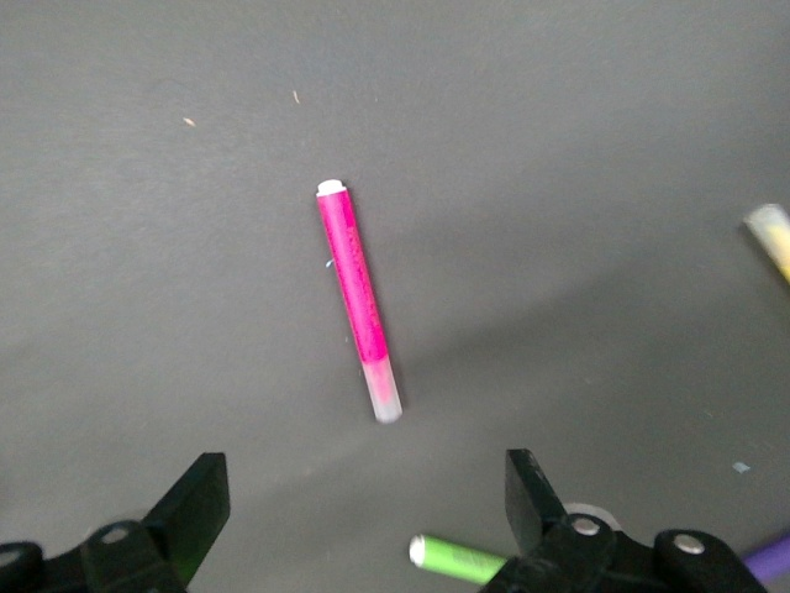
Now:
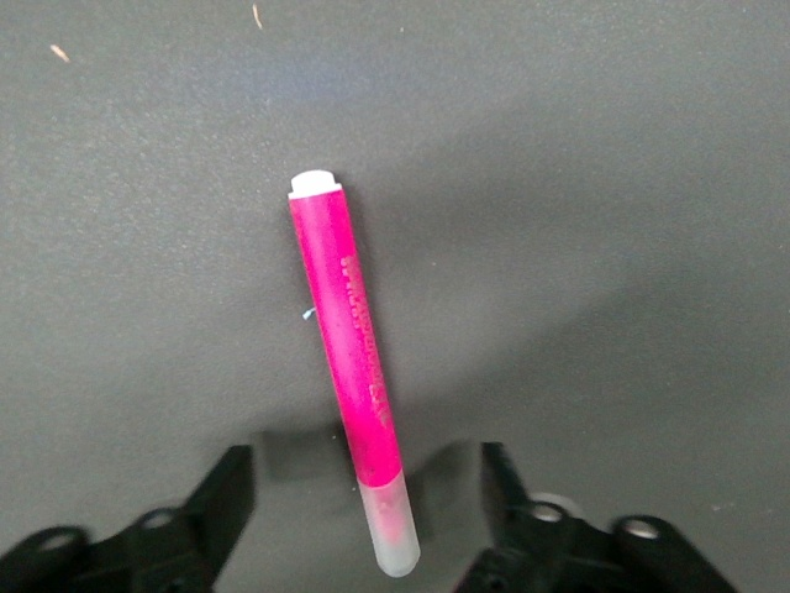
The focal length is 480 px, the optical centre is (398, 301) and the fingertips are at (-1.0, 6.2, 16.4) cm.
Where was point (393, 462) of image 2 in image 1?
[382, 348]
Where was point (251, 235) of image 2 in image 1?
[295, 218]
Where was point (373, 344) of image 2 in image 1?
[367, 277]
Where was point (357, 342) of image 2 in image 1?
[357, 276]
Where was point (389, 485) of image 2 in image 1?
[380, 363]
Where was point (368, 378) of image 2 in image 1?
[365, 297]
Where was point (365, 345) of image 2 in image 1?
[363, 278]
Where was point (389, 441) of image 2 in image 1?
[380, 336]
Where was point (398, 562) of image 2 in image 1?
[387, 415]
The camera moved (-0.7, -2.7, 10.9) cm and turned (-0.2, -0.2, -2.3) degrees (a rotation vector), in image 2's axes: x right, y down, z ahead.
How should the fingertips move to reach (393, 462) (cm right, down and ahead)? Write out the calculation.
Same point in image 1: (382, 348)
Lens distortion: small
Corrected for the turn = (382, 348) rotated by (0.2, 0.2, 2.3) degrees = (382, 346)
Disparity in y = 346 - 462 = -116 px
Pixels from centre = 346 - 301 = 45 px
Depth = (focal length * move down - pixels from centre * move ahead) / disparity = (480 * (-2.7) - 45 * 10.9) / (-116) = (-1296 - 490.5) / (-116) = -1786.5 / (-116) = 15.4 cm
Right of the camera = (x - centre x) * depth / focal length = (393 - 398) * 15.4 / 480 = -0.2 cm
Down from the camera = (y - centre y) * depth / focal length = (462 - 301) * 15.4 / 480 = 5.2 cm
Offset = (right, down, depth) - fingertips = (-0.2, 5.2, 15.4) - (-1.0, 6.2, 16.4) = (0.8, -1.0, -1.0) cm
Between the fingers? maybe
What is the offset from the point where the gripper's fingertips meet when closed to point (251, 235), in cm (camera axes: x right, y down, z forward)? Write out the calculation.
Same point in image 1: (295, 218)
Lens distortion: small
Corrected for the turn = (295, 218) rotated by (0.2, 0.2, 2.3) degrees = (300, 212)
Disparity in x = 300 - 251 = 49 px
Pixels from centre = 300 - 398 = -98 px
Depth = (focal length * move right - pixels from centre * move ahead) / disparity = (480 * (-0.7) - (-98) * 10.9) / 49 = (-336 - (-1068.2)) / 49 = 732.2 / 49 = 14.9 cm
Right of the camera = (x - centre x) * depth / focal length = (251 - 398) * 14.9 / 480 = -4.6 cm
Down from the camera = (y - centre y) * depth / focal length = (235 - 301) * 14.9 / 480 = -2.0 cm
Offset = (right, down, depth) - fingertips = (-4.6, -2.0, 14.9) - (-1.0, 6.2, 16.4) = (-3.6, -8.2, -1.5) cm
Between the fingers? no
